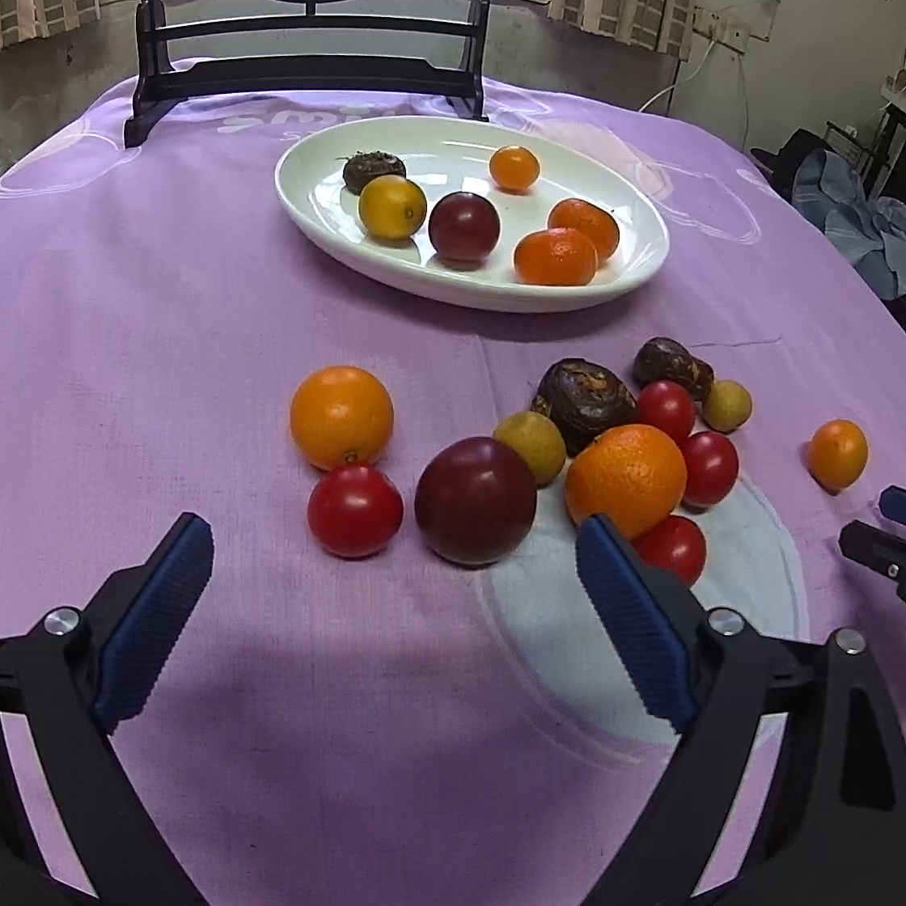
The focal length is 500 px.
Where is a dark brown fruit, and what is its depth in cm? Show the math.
Position in the image: (474, 498)
Endpoints: (430, 546), (520, 457)
Apparent span = √((520 − 430)² + (546 − 457)²) = 127 px
True span ≈ 4.0 cm
Depth = focal length × true span / apparent span = 500 × 4.0 / 127 = 15.7 cm
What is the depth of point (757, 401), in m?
0.229
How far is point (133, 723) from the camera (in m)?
0.112
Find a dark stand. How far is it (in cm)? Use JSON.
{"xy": [164, 86], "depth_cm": 42.1}
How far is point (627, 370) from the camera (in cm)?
23.2
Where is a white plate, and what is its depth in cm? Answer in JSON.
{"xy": [442, 151], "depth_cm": 36.8}
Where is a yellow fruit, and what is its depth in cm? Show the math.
Position in the image: (393, 206)
Endpoints: (358, 207), (426, 207)
Apparent span = 426 − 358 = 68 px
True span ≈ 3.7 cm
Depth = focal length × true span / apparent span = 500 × 3.7 / 68 = 27.2 cm
